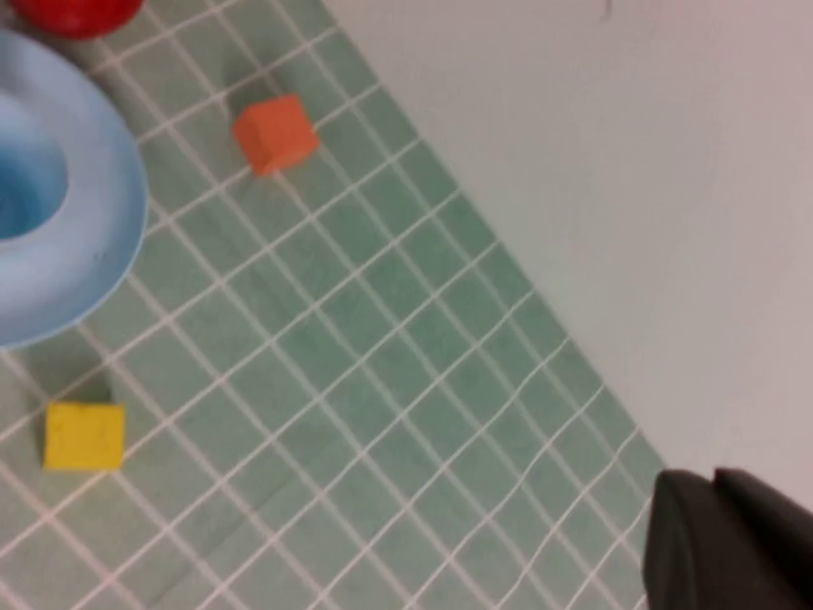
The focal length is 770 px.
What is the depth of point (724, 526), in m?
0.094
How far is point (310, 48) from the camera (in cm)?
55.6
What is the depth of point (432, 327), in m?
0.569
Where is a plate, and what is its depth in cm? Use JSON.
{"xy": [89, 243], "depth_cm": 44.8}
